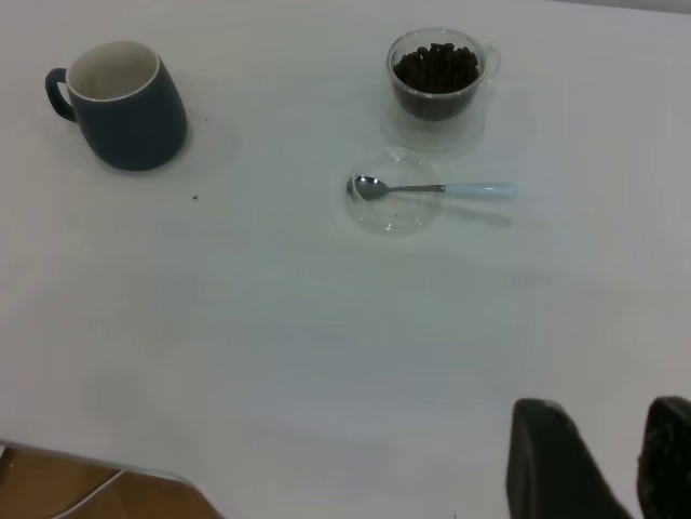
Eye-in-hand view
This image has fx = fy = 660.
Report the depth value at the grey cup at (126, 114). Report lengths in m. 0.545 metres
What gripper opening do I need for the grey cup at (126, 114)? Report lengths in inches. 3.5 inches
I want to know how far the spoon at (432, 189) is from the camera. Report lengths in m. 0.582 metres
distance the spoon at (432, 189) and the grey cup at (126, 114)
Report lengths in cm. 26.6 centimetres
